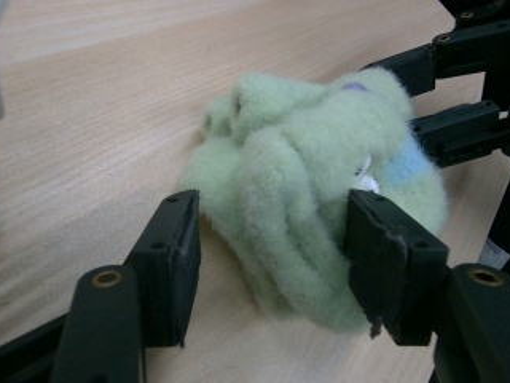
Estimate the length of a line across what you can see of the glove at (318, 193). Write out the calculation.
Physical span ≈ 7.4 cm
Edges: (234, 251), (412, 130)
Apparent span = sqrt((412 - 234)^2 + (251 - 130)^2) = 215 px
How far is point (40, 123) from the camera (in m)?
0.112
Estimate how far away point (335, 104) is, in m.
0.110
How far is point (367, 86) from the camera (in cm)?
13.2
